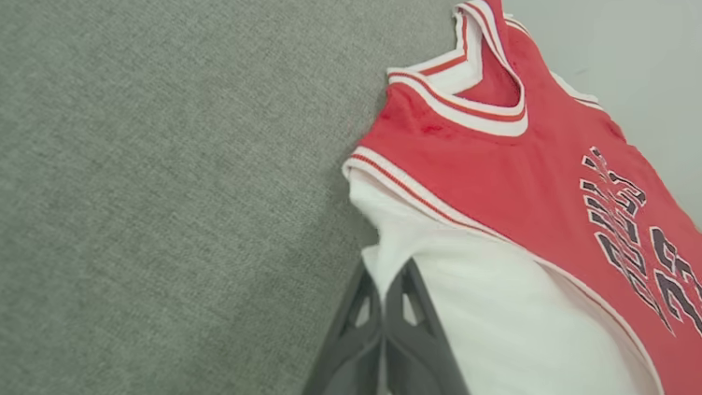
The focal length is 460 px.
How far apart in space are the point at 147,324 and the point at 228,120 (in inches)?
3.04

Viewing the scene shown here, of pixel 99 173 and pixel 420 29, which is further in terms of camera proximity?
pixel 420 29

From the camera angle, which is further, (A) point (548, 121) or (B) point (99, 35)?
(A) point (548, 121)

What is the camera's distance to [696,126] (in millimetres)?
615

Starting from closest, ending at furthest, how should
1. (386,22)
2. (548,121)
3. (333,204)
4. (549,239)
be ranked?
(333,204) < (549,239) < (386,22) < (548,121)

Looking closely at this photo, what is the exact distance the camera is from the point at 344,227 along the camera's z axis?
6.74 inches

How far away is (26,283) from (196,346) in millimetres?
46

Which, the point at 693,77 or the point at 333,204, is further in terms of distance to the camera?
the point at 693,77

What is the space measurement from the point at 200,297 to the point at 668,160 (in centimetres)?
73.7

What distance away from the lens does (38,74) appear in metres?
0.143

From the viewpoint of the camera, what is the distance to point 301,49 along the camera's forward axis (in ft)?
0.684

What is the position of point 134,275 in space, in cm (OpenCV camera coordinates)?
(-6.1, 2.2, 12.9)

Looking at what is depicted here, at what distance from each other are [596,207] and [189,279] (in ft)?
0.801

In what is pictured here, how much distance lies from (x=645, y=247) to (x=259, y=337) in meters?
0.272

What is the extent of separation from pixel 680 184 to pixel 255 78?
72.7 cm

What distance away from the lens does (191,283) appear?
135 mm

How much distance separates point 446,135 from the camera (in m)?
0.223

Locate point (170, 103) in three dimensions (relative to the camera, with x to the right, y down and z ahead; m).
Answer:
(-0.061, -0.032, 0.161)

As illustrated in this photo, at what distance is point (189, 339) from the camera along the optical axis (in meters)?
0.130

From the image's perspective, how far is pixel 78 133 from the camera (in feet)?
0.461

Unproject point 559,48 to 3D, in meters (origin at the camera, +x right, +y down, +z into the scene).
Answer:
(0.279, -0.199, 0.608)

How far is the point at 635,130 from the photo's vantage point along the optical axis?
638mm

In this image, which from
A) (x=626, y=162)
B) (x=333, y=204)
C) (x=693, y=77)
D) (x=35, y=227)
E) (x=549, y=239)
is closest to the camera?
(x=35, y=227)
